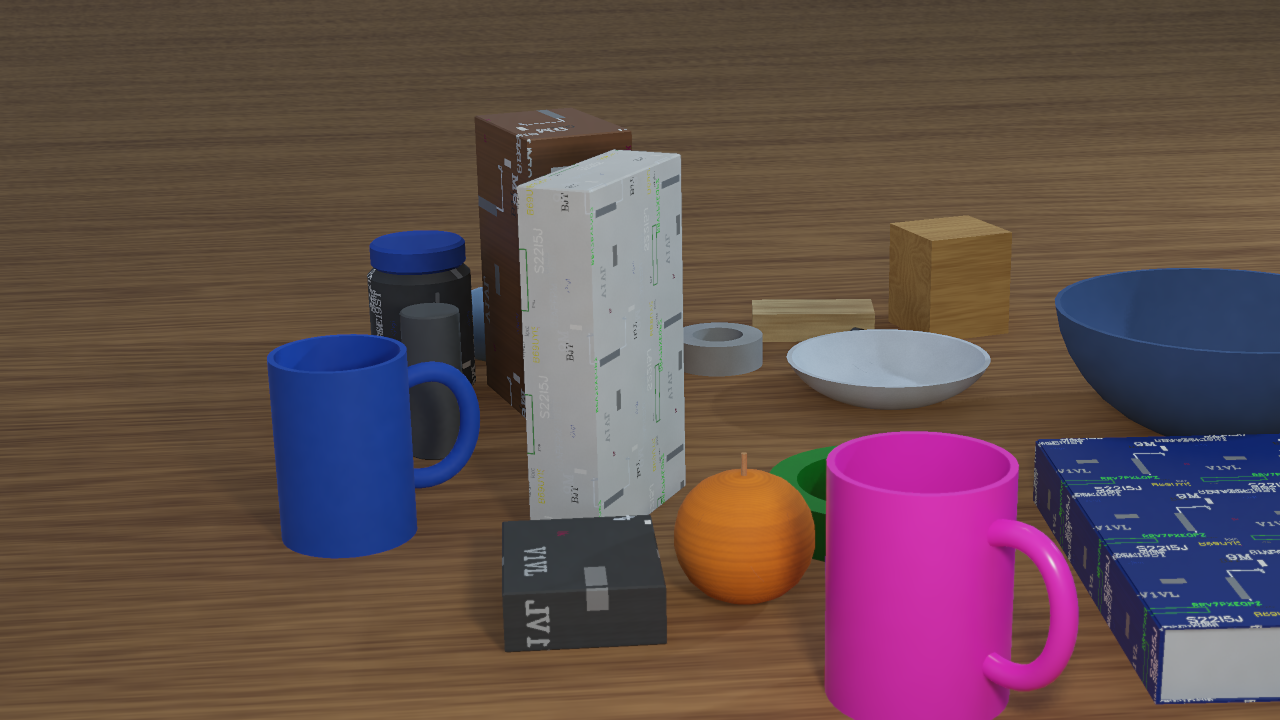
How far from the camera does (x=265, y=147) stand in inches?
77.01

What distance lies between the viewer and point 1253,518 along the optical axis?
0.799 metres

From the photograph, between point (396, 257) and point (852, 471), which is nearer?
point (852, 471)

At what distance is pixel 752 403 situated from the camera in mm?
1073

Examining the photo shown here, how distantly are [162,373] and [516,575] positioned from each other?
47.1 cm

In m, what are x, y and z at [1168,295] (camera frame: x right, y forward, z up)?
(0.317, 1.088, 0.039)

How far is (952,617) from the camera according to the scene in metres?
0.672

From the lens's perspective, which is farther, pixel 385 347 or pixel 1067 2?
pixel 1067 2

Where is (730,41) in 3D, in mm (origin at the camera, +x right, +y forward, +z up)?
(139, 2777, 488)

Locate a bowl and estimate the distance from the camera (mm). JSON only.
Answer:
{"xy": [888, 367], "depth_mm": 1116}

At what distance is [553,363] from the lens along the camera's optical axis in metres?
0.841

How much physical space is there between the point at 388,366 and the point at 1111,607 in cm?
34.3

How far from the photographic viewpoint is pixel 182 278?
139.9cm

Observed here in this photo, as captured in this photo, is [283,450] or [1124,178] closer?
[283,450]

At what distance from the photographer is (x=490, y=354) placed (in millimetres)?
1102

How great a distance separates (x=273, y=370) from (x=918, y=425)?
377 millimetres

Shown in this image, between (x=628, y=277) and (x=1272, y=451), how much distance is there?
324 millimetres

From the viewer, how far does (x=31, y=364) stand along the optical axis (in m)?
1.183
